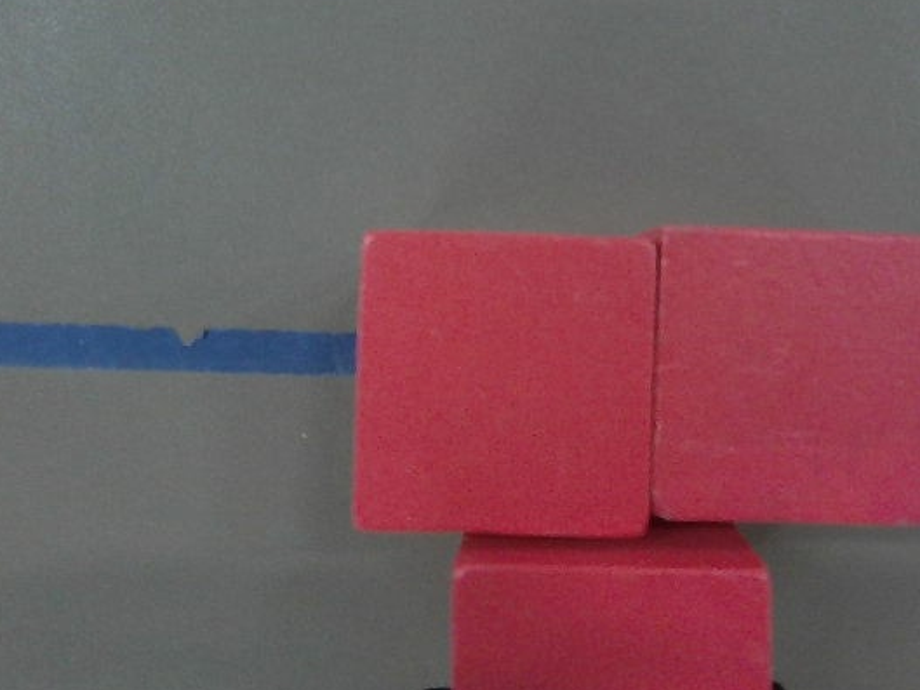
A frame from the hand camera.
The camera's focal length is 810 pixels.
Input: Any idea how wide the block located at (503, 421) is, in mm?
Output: Approximately 51 millimeters
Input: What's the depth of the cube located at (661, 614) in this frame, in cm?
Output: Approximately 13.3 centimeters
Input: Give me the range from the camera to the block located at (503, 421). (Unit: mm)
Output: Approximately 140 millimeters
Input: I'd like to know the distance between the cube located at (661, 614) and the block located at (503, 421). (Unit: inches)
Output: Approximately 1.6 inches
